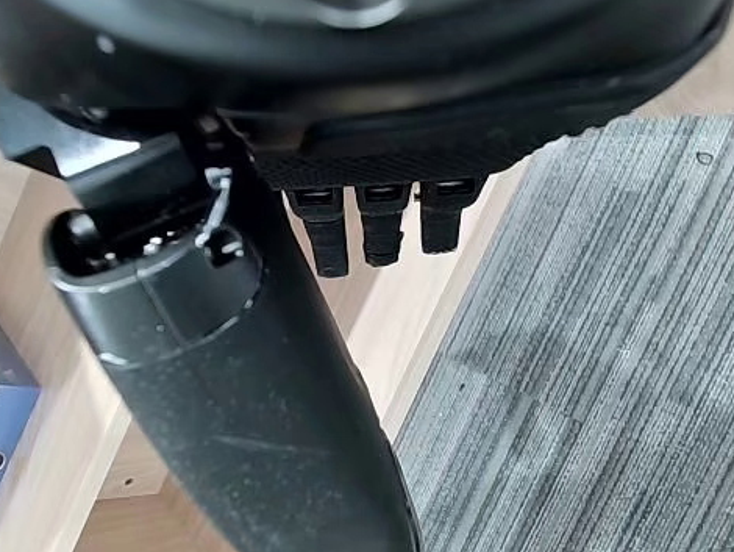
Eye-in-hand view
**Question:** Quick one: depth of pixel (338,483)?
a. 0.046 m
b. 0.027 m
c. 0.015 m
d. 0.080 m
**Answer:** d

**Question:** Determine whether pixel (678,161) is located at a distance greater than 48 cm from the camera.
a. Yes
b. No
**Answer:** a

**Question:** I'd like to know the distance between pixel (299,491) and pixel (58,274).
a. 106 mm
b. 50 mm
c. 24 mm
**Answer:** b

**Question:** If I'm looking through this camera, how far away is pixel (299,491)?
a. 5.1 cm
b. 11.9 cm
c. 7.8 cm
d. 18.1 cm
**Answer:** c

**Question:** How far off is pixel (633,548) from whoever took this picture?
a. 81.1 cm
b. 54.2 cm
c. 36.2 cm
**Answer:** b

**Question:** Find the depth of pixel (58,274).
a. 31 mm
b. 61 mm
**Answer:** b

